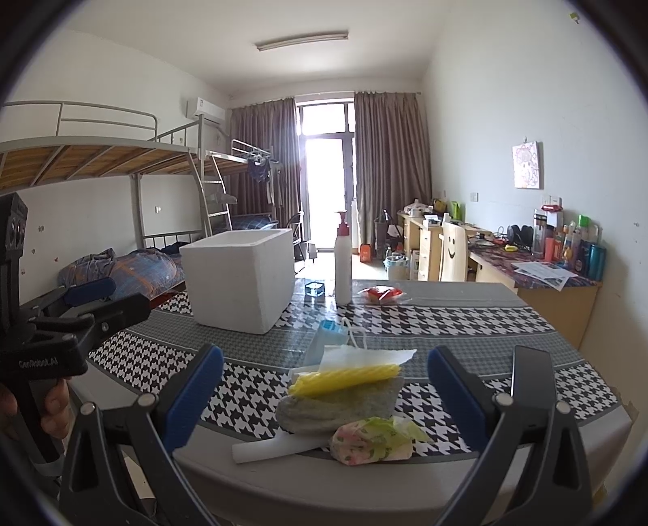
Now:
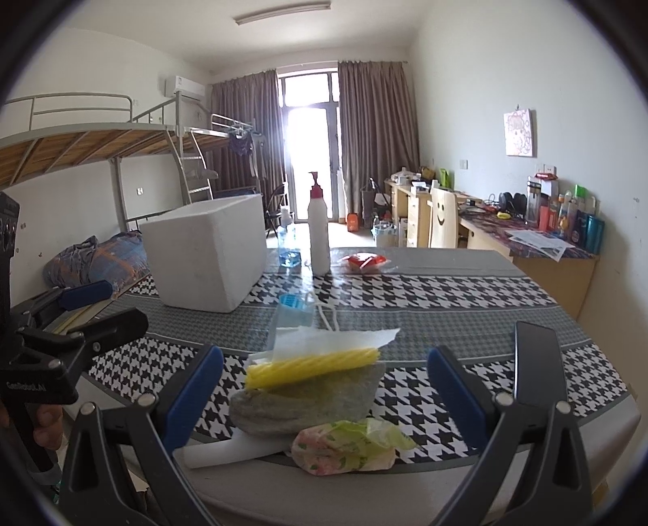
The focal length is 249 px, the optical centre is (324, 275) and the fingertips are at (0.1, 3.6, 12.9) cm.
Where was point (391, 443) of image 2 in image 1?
[410, 435]
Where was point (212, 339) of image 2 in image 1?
[248, 356]
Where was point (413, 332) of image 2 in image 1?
[425, 355]
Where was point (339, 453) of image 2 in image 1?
[370, 445]
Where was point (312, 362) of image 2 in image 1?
[350, 373]
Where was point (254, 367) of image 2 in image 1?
[305, 376]
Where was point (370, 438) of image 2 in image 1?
[395, 430]
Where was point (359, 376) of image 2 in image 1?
[383, 386]
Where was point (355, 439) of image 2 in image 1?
[383, 432]
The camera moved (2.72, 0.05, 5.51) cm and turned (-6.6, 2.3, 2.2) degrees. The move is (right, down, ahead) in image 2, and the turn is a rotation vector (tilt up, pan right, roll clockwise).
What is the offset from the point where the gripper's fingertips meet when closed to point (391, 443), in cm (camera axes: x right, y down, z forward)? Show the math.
Same point in image 1: (410, 435)
Lens distortion: too large to triangulate
Depth by eye ≈ 13.6 cm
Right of the camera ≈ 4.5 cm
Down from the camera ≈ 11.4 cm
Offset = (right, down, depth) - fingertips = (4.5, 11.4, 13.6) - (0.1, 3.6, 12.9) = (4.4, 7.8, 0.7) cm
Between the fingers? no
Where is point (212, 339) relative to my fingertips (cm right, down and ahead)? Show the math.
Same point in image 1: (248, 356)
Lens distortion: too large to triangulate
Depth by eye ≈ 30.7 cm
Right of the camera ≈ -15.4 cm
Down from the camera ≈ 8.7 cm
Offset = (right, down, depth) - fingertips = (-15.4, 8.7, 30.7) - (0.1, 3.6, 12.9) = (-15.5, 5.1, 17.8) cm
Between the fingers? no
